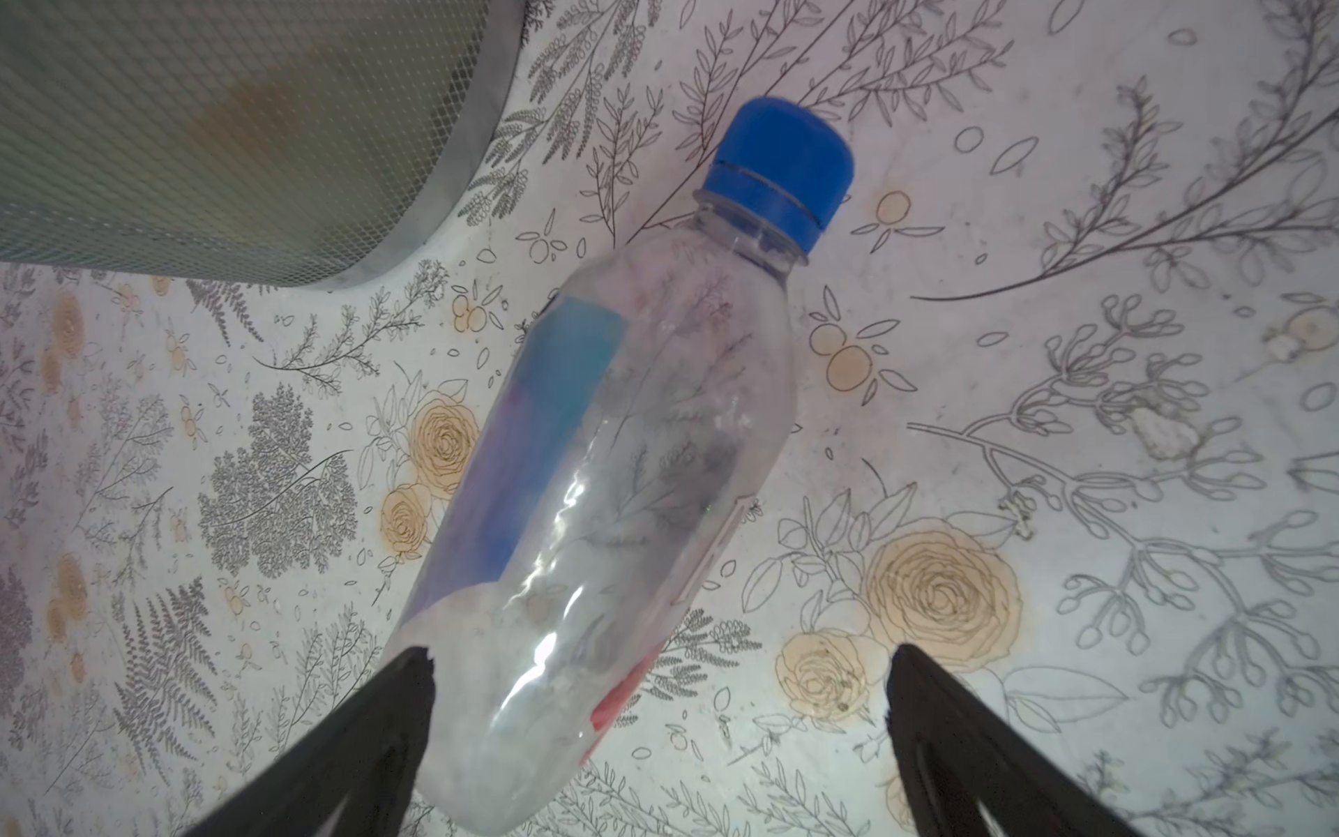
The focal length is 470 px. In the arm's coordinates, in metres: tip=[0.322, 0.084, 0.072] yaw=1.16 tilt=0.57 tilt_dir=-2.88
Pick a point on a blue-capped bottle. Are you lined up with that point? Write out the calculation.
Blue-capped bottle: at (634, 434)
Where the gripper would land: (736, 572)
Error right in the image ≈ -0.007 m
Error up in the image ≈ 0.046 m
Image right, in the arm's axes = (cos(yaw), sin(yaw)) = (cos(1.16), sin(1.16)) = (0.399, 0.917)
Image up, in the arm's axes = (-sin(yaw), cos(yaw)) = (-0.917, 0.399)
Move = error right · image right + error up · image up = -0.007 · (0.399, 0.917) + 0.046 · (-0.917, 0.399) = (-0.045, 0.012) m
New position = tip + move = (0.322, 0.084) + (-0.045, 0.012) = (0.277, 0.096) m
Distance to move = √((-0.045)² + 0.012²) = 0.047 m
Lined up (within 0.02 m)? 0.047 ≥ 0.02, so no
